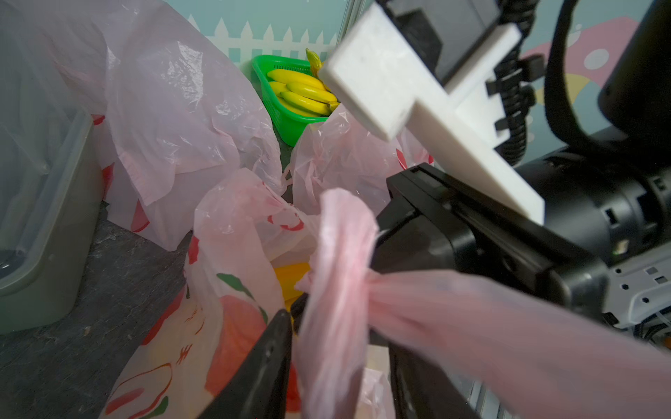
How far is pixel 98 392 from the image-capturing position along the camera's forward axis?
0.737 ft

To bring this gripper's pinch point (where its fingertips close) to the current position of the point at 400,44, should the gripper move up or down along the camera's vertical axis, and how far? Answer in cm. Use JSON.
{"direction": "up", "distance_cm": 9.4}

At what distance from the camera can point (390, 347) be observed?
0.08 meters

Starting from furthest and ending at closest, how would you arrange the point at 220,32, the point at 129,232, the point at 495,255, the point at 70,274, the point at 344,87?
the point at 220,32 > the point at 129,232 > the point at 70,274 > the point at 495,255 > the point at 344,87

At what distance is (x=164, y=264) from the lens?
1.013ft

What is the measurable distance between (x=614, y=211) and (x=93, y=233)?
1.588 ft

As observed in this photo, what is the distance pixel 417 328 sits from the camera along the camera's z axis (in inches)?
2.87

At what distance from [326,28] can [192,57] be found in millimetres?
634

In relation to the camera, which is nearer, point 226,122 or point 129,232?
point 226,122

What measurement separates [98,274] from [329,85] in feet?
1.22

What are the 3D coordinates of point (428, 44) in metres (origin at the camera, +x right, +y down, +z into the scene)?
(0.027, -0.045, 0.071)

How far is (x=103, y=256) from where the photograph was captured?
0.966ft

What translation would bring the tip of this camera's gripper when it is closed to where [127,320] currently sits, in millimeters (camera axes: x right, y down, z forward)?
(-238, 73, 168)

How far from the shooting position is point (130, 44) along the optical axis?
0.633 ft

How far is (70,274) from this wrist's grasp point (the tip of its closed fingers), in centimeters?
36.1

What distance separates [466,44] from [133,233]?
41.5 centimetres

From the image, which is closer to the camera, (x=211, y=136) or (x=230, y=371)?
(x=230, y=371)

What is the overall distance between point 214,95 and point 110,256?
241 millimetres

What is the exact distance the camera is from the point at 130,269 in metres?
0.29

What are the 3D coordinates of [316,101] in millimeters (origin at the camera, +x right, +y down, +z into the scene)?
(-51, -224, 550)

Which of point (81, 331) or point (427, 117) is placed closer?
point (427, 117)

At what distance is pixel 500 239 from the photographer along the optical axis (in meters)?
0.09

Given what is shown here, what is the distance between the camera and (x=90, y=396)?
221 millimetres

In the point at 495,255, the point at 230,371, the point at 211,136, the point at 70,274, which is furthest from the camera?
the point at 70,274

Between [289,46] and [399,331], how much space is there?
757mm

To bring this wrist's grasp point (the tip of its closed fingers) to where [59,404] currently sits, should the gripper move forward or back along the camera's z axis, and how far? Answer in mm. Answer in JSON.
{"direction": "forward", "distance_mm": 118}

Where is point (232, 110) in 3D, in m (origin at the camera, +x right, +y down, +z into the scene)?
(-0.114, -0.094, 0.252)
